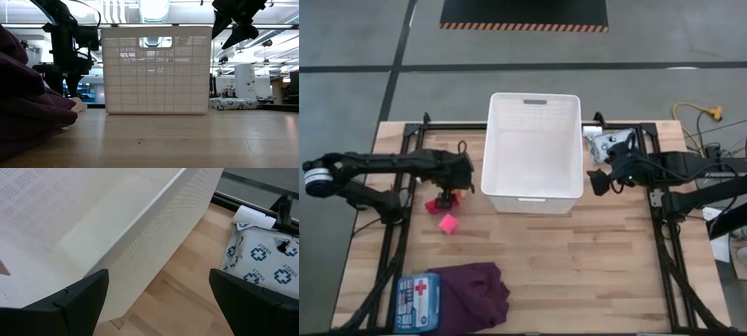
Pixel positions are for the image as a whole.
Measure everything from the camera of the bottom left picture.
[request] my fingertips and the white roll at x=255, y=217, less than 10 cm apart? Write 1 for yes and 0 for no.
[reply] 0
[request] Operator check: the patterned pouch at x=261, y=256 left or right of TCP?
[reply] Right
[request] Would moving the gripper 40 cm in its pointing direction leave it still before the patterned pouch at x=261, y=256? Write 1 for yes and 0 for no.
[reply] 0
